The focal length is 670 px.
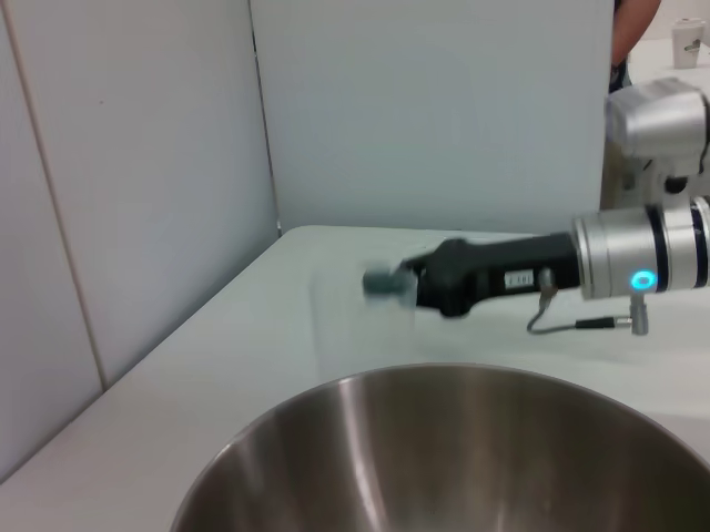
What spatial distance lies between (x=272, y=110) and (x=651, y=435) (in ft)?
2.055

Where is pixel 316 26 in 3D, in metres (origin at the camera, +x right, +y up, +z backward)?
(-0.034, 0.270, -0.755)

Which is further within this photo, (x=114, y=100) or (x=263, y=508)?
(x=114, y=100)

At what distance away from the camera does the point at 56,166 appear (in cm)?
47.8

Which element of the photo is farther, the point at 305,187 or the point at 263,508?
the point at 305,187

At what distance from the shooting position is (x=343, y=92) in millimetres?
779

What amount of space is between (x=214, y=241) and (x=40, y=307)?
257 millimetres

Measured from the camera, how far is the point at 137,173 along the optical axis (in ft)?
1.874

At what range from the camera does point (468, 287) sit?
0.475 metres

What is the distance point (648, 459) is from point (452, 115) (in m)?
0.520

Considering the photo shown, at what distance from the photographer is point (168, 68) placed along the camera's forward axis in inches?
23.98

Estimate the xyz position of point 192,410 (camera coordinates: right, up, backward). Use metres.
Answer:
(-0.113, -0.104, -0.497)

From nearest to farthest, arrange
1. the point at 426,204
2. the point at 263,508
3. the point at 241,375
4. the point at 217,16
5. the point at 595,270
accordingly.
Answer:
the point at 263,508 < the point at 595,270 < the point at 241,375 < the point at 217,16 < the point at 426,204

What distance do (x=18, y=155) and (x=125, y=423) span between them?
199 millimetres

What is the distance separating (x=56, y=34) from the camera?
47.1 cm

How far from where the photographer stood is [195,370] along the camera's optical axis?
547mm

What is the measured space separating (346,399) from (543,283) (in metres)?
0.185

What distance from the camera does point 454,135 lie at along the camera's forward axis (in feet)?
2.483

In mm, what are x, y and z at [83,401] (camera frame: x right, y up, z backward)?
(-202, -102, -521)

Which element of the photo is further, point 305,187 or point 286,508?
point 305,187

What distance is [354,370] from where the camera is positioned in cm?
52.4

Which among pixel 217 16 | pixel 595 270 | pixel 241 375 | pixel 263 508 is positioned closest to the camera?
pixel 263 508

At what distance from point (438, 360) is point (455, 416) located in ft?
0.579
